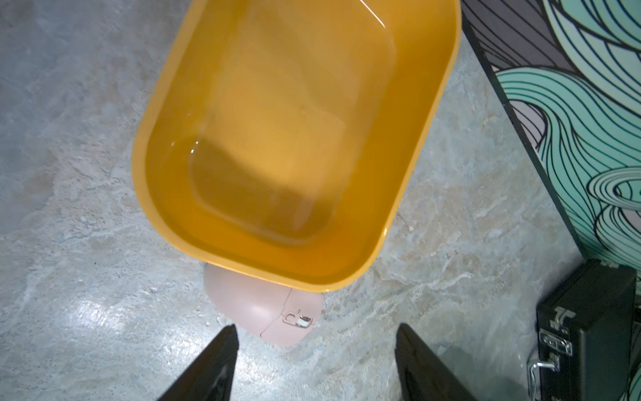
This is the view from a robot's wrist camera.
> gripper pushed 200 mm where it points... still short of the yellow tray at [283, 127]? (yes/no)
No.
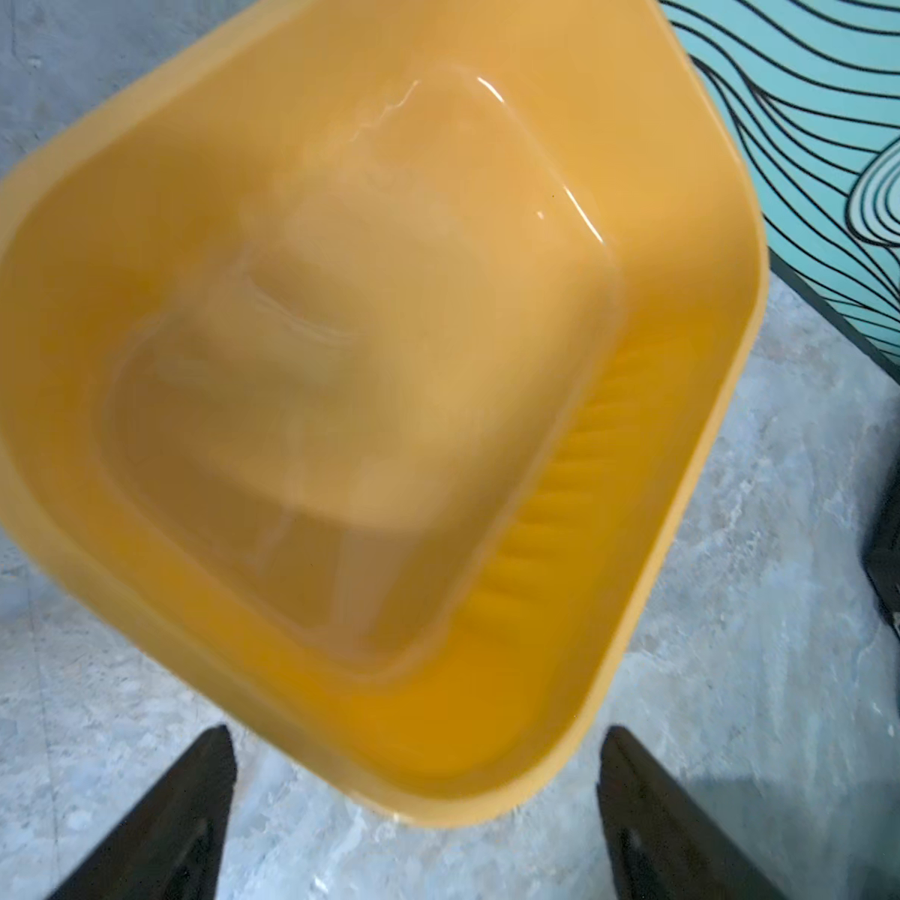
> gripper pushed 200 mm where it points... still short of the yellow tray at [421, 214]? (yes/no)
No.
